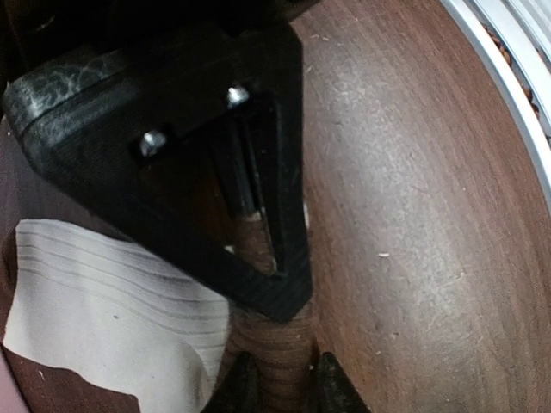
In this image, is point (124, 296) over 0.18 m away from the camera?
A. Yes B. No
B
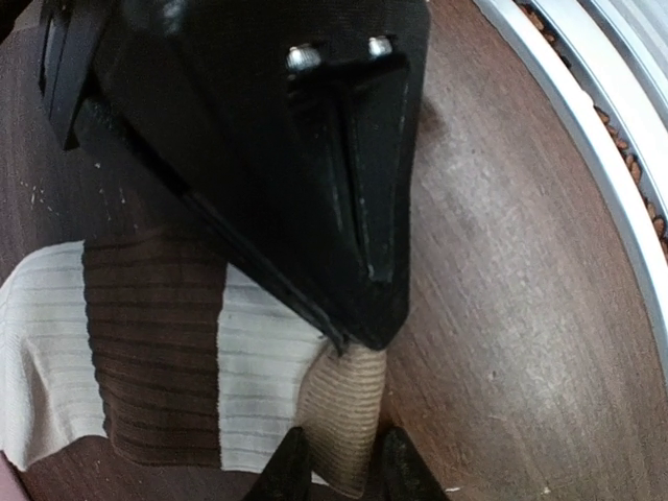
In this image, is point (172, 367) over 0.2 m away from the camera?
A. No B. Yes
A
